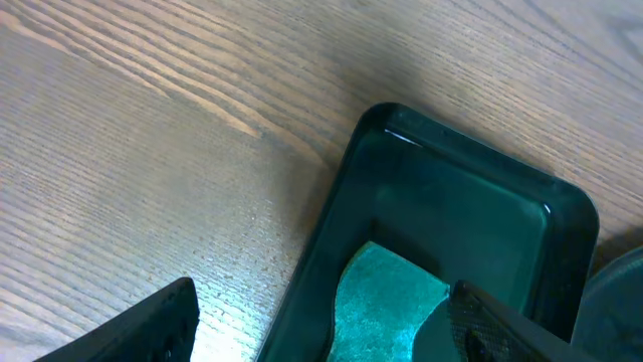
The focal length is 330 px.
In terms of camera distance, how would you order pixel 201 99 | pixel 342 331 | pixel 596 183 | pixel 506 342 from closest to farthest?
pixel 506 342, pixel 342 331, pixel 201 99, pixel 596 183

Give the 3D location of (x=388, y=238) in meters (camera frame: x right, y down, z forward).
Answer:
(0.049, 0.044, 0.251)

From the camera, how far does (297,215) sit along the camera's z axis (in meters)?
0.25

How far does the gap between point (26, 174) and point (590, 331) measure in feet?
1.44

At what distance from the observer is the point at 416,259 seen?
251 mm

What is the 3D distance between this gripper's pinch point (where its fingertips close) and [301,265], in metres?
0.15

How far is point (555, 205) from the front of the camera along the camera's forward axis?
255 mm

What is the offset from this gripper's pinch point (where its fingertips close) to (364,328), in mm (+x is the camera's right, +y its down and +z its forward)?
(27, 62, 117)

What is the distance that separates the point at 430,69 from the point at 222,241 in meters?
0.22

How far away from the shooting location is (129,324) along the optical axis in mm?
65

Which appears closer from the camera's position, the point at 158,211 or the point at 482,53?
the point at 158,211

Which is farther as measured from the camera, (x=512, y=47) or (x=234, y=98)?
(x=512, y=47)

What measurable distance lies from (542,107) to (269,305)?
28.8cm

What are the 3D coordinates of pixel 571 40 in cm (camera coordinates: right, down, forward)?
(23.6, -13.5, 30.8)

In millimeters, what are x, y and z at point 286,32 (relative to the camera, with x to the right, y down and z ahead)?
(-31, -126, 274)

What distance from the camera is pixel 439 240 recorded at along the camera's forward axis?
255mm

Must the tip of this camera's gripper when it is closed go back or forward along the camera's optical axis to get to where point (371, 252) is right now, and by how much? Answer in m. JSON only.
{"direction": "forward", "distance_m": 0.123}

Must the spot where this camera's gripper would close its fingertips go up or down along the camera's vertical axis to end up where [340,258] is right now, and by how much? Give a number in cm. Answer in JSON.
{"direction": "down", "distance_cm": 2.4}

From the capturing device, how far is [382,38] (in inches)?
11.17

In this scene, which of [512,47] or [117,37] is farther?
[512,47]

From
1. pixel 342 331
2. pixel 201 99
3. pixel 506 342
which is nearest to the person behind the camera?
pixel 506 342

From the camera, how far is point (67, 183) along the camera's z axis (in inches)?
9.12

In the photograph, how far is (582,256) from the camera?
0.752 ft

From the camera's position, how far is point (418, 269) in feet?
0.71

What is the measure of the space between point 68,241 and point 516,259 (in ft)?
1.10

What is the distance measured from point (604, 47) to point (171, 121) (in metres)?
0.40

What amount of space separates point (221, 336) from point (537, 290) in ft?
0.79
